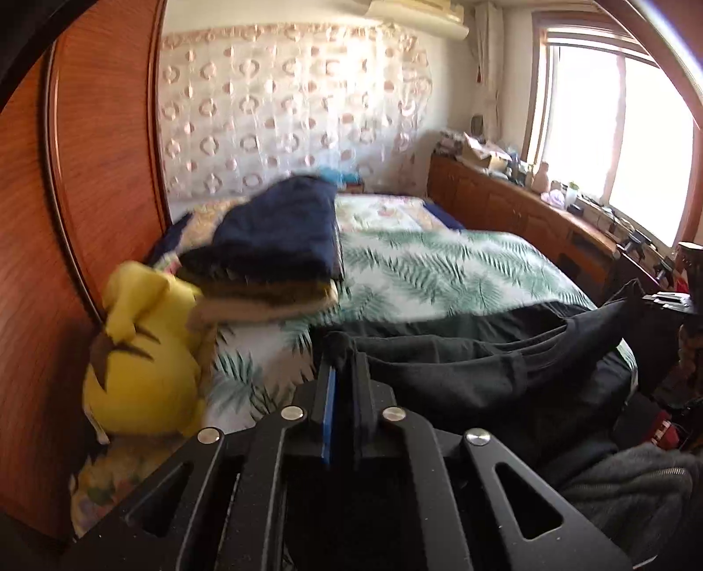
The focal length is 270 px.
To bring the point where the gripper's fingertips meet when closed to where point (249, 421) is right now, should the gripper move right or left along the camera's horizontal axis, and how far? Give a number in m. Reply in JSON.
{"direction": "left", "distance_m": 0.082}

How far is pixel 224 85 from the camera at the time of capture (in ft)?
4.38

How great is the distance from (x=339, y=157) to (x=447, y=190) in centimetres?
89.8

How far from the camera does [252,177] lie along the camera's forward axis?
184.3 cm

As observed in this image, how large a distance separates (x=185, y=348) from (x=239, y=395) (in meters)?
0.24

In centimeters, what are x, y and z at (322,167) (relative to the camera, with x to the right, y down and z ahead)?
(-17.5, -100.0, 194.3)

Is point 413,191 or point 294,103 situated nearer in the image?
point 294,103

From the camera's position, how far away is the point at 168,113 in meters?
1.32

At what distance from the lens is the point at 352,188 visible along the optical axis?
6.130ft

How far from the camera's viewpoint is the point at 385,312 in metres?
0.33

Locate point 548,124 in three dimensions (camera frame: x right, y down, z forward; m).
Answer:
(1.476, -1.242, 1.250)

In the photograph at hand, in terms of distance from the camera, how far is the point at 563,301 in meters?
0.38

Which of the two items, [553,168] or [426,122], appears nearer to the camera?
[553,168]

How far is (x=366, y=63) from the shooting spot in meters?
1.46

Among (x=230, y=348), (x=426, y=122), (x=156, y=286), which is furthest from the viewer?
(x=426, y=122)

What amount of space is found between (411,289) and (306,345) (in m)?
0.17

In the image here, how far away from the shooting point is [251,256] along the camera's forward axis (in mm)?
258

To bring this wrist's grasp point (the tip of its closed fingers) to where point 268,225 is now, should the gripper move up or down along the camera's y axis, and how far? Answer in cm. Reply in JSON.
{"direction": "up", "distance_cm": 12.0}

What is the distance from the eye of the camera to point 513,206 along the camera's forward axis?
1.37 meters

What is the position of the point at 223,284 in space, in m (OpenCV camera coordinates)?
(-0.132, -0.012, 0.275)

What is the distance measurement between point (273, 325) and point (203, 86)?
6.634 feet

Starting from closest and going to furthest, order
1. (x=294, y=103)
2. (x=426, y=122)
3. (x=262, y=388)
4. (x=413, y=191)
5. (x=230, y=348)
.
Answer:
(x=262, y=388)
(x=230, y=348)
(x=294, y=103)
(x=426, y=122)
(x=413, y=191)

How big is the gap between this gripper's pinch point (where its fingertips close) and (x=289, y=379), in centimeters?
13.5

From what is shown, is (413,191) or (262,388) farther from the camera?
(413,191)

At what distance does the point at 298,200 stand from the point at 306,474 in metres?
0.36

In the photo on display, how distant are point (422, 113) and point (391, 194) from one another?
772mm

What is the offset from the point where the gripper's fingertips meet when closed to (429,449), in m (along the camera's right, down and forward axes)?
(0.022, 0.004, -0.072)
